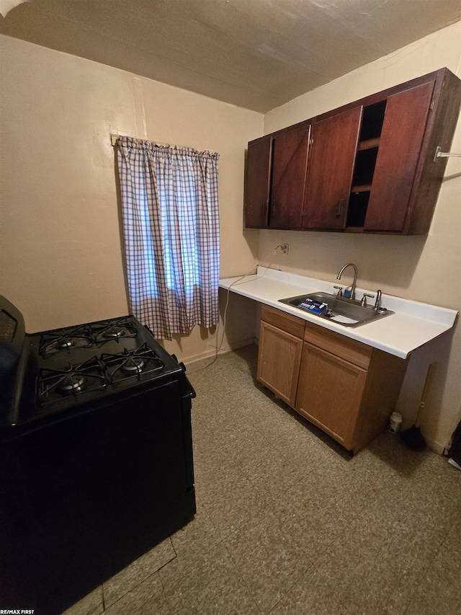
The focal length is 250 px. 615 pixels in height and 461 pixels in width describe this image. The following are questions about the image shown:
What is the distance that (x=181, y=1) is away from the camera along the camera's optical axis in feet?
3.79

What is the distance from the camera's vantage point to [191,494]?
1.22m

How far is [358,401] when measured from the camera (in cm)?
145

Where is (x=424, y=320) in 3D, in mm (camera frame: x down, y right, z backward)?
(82, 1222, -1562)

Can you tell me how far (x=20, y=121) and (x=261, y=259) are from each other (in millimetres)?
2157

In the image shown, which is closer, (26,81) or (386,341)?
(386,341)

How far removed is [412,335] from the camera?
1339 millimetres

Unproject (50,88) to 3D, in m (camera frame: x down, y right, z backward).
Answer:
(-1.36, -1.12, -1.54)

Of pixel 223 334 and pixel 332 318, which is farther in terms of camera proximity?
pixel 223 334

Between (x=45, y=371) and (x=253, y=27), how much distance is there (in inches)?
77.1

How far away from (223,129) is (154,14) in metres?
1.06

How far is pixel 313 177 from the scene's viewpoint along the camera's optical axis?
1.79m

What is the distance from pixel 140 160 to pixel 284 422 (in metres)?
2.26

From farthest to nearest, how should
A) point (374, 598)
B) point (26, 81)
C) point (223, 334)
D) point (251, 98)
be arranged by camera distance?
point (223, 334) > point (251, 98) > point (26, 81) > point (374, 598)

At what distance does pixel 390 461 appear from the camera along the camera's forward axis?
1607 mm

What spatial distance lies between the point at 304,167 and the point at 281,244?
798mm

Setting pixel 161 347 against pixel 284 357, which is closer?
pixel 161 347

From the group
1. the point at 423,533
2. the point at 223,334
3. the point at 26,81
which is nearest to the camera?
the point at 423,533

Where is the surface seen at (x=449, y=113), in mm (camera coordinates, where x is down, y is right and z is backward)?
(-1016, 1150, -1301)

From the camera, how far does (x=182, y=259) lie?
2.21 m

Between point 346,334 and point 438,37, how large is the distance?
169cm

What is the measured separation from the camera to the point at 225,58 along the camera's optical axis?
1.57 meters

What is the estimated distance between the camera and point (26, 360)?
104 cm
